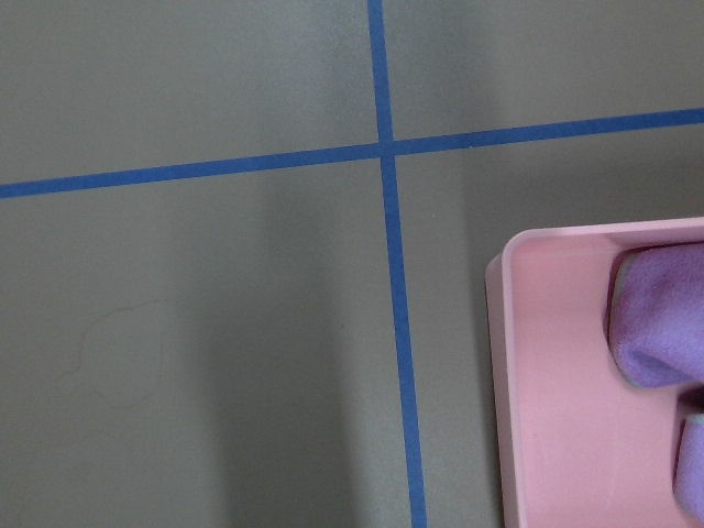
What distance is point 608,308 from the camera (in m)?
0.333

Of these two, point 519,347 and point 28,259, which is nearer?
point 519,347

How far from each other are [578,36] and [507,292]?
0.207 m

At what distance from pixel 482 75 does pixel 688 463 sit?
280 mm

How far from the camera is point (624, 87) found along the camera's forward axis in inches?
13.25

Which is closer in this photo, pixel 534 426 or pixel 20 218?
pixel 534 426

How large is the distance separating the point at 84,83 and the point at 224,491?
1.003ft

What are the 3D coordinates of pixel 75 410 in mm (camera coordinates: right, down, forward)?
(-198, 106, 361)

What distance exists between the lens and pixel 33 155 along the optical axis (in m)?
0.366

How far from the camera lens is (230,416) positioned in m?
0.353

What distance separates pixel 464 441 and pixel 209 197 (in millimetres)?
242

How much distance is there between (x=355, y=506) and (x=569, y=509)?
5.51 inches

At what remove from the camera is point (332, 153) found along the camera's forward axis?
35.0 cm

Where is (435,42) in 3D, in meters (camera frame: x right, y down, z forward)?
(0.056, -0.150, 0.346)

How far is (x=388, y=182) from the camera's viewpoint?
0.347 meters

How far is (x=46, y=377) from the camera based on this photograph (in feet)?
1.191

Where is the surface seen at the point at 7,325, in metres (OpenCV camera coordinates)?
(-0.250, 0.045, 0.366)

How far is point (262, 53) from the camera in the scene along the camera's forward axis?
0.355 m

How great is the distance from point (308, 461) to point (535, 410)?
0.156 meters

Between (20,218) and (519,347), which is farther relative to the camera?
(20,218)

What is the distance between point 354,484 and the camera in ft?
1.133
